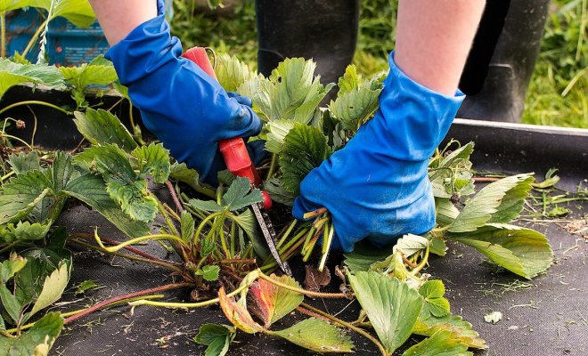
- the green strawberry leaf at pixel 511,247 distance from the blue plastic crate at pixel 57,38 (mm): 594
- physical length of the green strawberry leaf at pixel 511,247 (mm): 88
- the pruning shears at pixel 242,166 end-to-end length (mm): 198
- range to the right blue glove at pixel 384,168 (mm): 809
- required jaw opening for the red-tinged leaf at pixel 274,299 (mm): 37
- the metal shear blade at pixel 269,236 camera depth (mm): 828
